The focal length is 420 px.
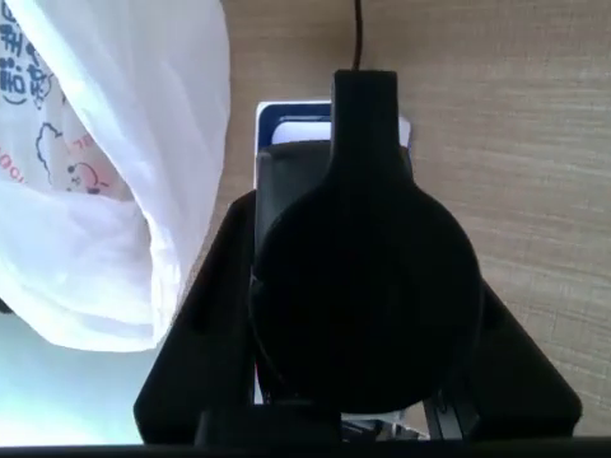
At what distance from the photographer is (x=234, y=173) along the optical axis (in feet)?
1.271

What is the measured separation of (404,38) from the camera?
0.318 metres

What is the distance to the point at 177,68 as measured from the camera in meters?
0.331

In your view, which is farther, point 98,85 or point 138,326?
point 138,326

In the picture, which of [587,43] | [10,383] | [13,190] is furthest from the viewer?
[10,383]

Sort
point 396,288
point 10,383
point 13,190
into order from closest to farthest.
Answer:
point 396,288 → point 13,190 → point 10,383

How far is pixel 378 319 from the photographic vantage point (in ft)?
0.217

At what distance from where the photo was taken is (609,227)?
0.842ft

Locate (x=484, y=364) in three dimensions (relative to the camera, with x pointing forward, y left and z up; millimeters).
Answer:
(78, -33, -25)

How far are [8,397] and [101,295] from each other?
6.487ft

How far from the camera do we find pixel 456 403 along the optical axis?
0.252 ft

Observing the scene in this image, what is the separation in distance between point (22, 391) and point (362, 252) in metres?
2.226

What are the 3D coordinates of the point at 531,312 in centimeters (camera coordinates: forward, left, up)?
(27.4, -14.6, -5.4)

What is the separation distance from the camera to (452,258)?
6.8 centimetres

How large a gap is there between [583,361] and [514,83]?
18.3 cm

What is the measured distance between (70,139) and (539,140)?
0.403 metres

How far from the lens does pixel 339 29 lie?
345 mm

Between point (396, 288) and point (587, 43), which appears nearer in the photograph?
point (396, 288)

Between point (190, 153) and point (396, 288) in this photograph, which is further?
point (190, 153)

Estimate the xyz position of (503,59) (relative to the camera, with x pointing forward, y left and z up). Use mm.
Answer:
(287, -135, 116)

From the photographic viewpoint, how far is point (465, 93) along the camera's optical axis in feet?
0.974

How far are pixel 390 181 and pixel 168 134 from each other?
0.283 m
